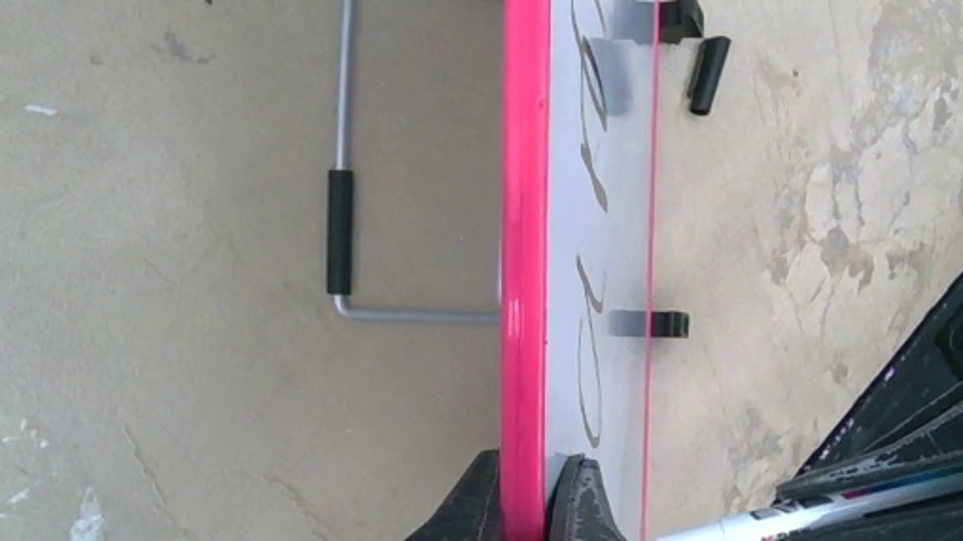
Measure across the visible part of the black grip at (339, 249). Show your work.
True size ≈ 5.3 cm
Edges: (338, 294), (341, 169)
Size in pixels = √((341 - 338)² + (294 - 169)²) = 125 px
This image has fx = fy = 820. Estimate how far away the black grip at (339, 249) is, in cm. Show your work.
Distance from the camera = focal length × true size / size in pixels = 820 × 5.3 / 125 = 34.8 cm
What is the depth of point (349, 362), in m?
0.353
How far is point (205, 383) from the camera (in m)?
0.326
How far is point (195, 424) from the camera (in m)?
0.326
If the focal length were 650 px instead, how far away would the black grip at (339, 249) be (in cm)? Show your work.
Distance from the camera = focal length × true size / size in pixels = 650 × 5.3 / 125 = 27.6 cm
